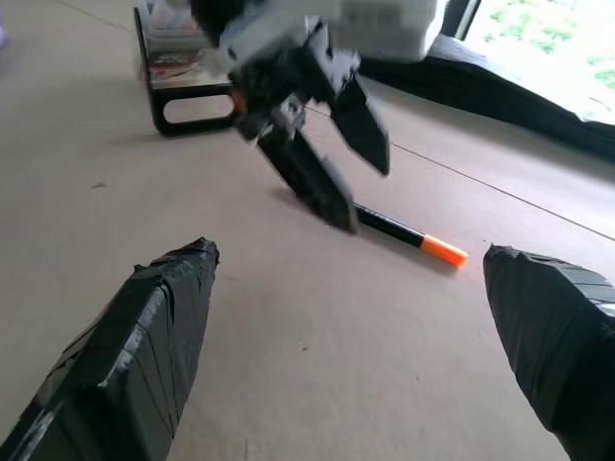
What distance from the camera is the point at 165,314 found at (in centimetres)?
7.0

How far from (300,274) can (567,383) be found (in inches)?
7.71

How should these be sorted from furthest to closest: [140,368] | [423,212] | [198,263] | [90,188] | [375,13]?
[423,212]
[90,188]
[375,13]
[198,263]
[140,368]

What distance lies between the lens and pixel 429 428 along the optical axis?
0.20 m

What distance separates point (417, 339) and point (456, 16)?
77.9cm

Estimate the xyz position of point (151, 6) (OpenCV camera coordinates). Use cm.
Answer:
(-11.2, -16.0, 27.9)

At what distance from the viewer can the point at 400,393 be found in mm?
212

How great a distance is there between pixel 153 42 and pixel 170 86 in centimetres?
3.4

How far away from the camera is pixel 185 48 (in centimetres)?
30.0

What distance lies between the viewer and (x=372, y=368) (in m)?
0.22

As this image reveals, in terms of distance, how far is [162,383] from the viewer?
2.68 inches

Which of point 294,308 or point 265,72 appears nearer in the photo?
point 265,72

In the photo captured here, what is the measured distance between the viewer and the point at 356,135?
0.26 metres

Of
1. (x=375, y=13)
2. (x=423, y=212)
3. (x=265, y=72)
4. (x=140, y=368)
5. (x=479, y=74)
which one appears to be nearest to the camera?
(x=140, y=368)

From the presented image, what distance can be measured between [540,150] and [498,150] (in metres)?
0.06

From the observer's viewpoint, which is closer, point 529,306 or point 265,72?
point 529,306

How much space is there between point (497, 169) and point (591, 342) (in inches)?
14.73

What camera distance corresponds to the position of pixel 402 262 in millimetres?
282

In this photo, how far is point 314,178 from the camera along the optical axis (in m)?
0.22

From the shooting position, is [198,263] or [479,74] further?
[479,74]

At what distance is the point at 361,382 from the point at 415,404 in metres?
0.03

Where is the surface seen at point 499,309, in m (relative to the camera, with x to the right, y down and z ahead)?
(0.045, 0.019, 0.092)

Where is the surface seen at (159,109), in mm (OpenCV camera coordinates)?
(-118, -96, 313)
